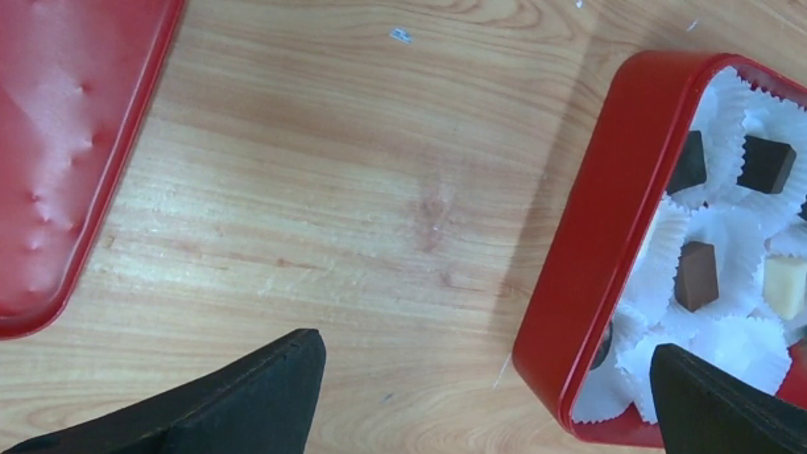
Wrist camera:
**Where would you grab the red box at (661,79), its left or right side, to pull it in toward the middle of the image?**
left

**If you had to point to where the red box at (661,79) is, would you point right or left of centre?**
right

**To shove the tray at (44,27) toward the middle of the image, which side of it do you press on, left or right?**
left

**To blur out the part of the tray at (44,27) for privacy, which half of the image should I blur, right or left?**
left

